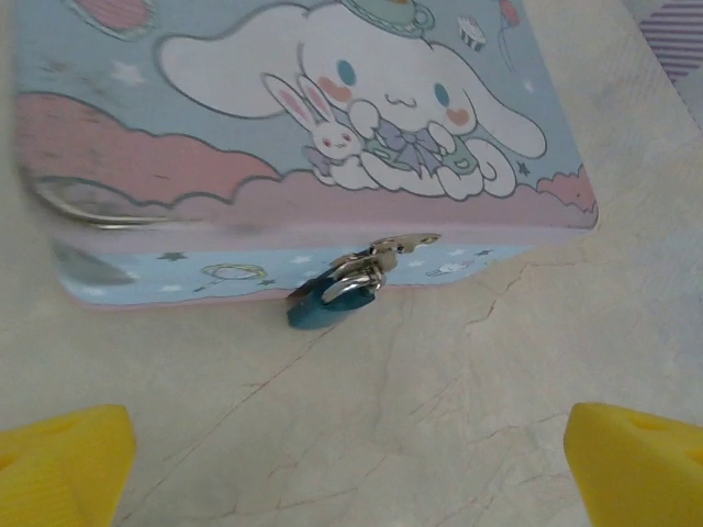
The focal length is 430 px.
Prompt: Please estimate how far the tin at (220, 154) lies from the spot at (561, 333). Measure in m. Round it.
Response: 0.22 meters

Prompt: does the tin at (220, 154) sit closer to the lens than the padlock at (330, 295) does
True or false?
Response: true

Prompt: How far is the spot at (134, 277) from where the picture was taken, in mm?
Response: 107 millimeters

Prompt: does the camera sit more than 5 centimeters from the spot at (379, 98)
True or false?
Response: true

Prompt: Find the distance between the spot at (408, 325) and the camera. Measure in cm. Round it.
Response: 19 centimeters

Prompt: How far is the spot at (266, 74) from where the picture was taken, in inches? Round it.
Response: 4 inches

